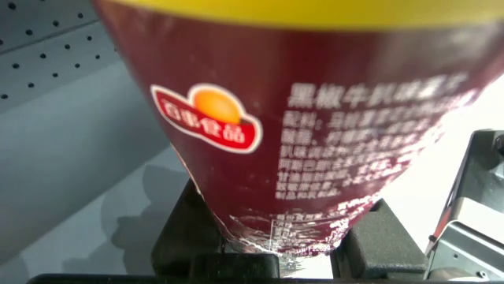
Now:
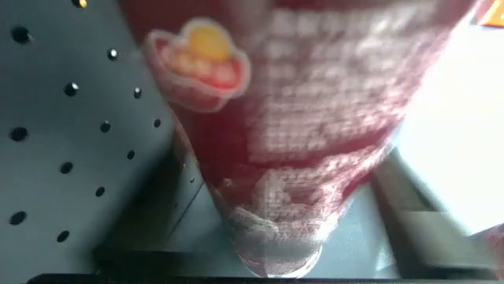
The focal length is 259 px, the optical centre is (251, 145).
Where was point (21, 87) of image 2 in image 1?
out of view
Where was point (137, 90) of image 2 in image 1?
out of view
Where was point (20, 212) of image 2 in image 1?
out of view
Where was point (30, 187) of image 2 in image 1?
out of view
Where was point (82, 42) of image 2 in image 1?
out of view
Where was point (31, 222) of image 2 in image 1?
out of view
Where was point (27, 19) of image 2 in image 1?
out of view
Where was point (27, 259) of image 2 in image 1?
out of view
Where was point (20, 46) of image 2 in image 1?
out of view
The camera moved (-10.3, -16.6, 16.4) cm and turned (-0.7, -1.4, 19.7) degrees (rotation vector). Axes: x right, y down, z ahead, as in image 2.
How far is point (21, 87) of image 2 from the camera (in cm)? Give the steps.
Match in image 1: out of view, so can't triangulate
Depth by eye ~ 9.0 cm
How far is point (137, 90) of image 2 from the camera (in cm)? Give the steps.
Match in image 1: out of view, so can't triangulate
Depth by eye ~ 13.5 cm
